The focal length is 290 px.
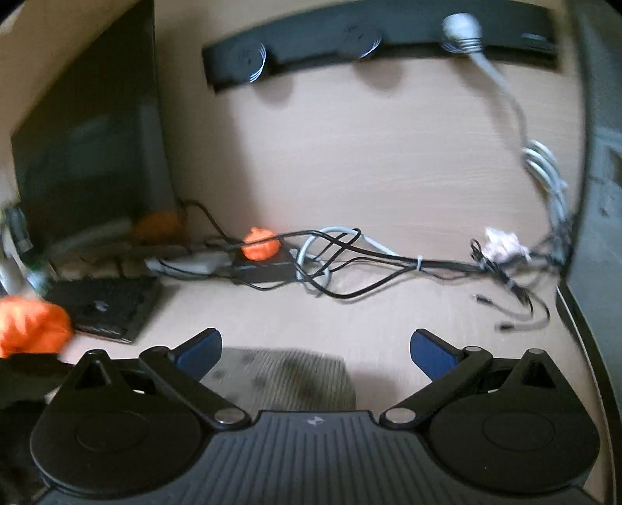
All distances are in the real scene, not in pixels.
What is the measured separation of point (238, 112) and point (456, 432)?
44.7cm

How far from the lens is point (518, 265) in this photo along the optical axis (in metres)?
0.319

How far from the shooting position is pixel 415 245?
0.396 meters

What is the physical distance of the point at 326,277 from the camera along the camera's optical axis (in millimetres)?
423

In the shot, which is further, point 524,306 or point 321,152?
point 321,152

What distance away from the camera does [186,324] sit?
1.282 ft

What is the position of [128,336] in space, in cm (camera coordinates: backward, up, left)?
(-35.9, -10.1, 27.3)

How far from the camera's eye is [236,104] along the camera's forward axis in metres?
0.375

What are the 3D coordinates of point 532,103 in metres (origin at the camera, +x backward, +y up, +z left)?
(-0.238, 0.197, -0.261)

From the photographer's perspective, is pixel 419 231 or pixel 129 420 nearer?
pixel 129 420

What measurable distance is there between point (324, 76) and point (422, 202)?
21.0 centimetres

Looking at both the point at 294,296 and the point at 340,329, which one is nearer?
the point at 340,329

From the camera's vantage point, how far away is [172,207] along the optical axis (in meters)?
0.350

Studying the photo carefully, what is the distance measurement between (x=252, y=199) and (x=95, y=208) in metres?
0.293

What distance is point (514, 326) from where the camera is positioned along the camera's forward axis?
277mm

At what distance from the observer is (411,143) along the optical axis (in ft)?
1.087

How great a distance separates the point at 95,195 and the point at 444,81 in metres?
0.555
